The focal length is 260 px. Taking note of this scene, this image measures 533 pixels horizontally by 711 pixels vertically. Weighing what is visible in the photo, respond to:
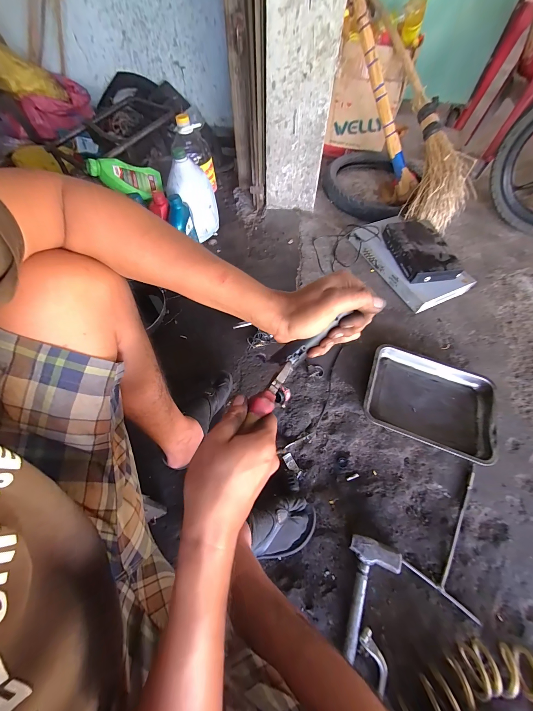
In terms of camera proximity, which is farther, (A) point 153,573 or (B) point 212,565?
(A) point 153,573

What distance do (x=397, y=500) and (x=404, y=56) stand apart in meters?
1.676

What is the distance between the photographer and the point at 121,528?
346 millimetres

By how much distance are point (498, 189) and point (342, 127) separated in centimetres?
76.6

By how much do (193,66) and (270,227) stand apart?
89.6cm

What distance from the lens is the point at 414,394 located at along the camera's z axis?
0.800 metres

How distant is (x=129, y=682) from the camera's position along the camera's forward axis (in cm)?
27.4

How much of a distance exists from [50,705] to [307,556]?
1.805 ft

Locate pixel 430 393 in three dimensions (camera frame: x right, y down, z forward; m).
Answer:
(0.498, 0.115, 0.800)

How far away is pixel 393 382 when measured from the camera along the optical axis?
81.6 centimetres

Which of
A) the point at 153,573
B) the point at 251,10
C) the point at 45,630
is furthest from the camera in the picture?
the point at 251,10

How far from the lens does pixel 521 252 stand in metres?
1.106

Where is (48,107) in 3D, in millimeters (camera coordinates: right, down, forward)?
(-1017, -1161, 1229)

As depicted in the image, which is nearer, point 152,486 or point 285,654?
point 285,654

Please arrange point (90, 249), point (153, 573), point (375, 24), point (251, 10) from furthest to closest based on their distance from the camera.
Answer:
point (375, 24)
point (251, 10)
point (153, 573)
point (90, 249)

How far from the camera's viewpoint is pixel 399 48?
1.089 m

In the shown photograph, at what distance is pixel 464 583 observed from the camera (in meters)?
0.577

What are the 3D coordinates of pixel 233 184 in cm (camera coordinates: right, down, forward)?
(-17.2, -88.6, 136.1)

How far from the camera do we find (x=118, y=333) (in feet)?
1.114

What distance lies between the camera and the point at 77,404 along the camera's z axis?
0.989ft

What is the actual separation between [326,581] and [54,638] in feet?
1.841

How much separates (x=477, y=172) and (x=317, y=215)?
2.908ft

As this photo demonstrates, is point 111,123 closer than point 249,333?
No
